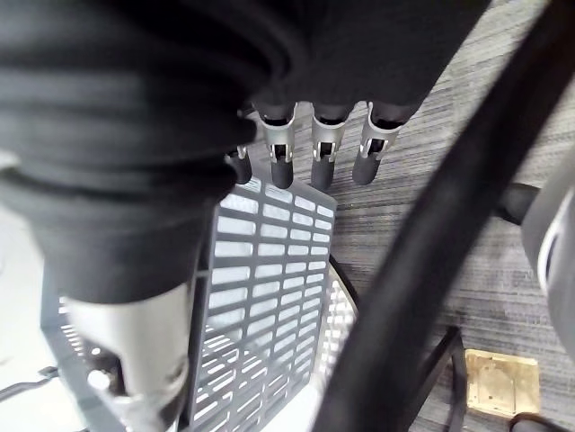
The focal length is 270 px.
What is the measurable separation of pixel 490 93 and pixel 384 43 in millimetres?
51

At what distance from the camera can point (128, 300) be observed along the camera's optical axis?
0.203ft

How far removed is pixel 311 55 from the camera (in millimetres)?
68

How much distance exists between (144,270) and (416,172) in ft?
2.248

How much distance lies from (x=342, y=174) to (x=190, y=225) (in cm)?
74.7

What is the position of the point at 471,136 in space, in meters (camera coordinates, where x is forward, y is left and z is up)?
(0.063, -0.045, 0.021)

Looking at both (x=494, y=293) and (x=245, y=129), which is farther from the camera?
(x=494, y=293)

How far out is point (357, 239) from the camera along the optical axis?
715mm

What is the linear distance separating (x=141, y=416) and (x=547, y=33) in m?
0.175

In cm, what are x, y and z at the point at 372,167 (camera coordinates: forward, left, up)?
(16.6, -5.7, 3.6)

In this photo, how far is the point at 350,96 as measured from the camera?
0.254 feet

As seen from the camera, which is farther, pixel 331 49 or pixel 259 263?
pixel 259 263

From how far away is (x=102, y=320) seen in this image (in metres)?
0.064

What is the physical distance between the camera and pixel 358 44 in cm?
6.4

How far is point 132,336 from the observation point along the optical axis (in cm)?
6.8

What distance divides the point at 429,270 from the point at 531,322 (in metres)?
0.696

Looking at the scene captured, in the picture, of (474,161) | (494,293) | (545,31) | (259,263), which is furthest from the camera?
(494,293)

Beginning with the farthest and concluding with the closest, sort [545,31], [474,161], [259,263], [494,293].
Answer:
[494,293]
[259,263]
[545,31]
[474,161]

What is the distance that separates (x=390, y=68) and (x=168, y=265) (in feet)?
0.240

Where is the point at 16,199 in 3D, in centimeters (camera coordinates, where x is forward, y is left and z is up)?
(6.2, 6.1, 0.6)

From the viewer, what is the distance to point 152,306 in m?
0.067

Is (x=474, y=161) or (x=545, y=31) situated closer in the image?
(x=474, y=161)

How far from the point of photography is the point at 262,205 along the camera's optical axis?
247mm
